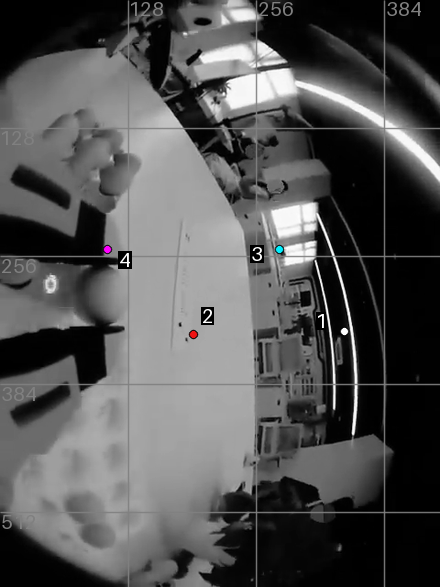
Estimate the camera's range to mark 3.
roughly 568.4cm
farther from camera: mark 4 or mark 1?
mark 1
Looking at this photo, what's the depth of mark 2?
roughly 38.8cm
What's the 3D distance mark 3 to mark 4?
roughly 616.9cm
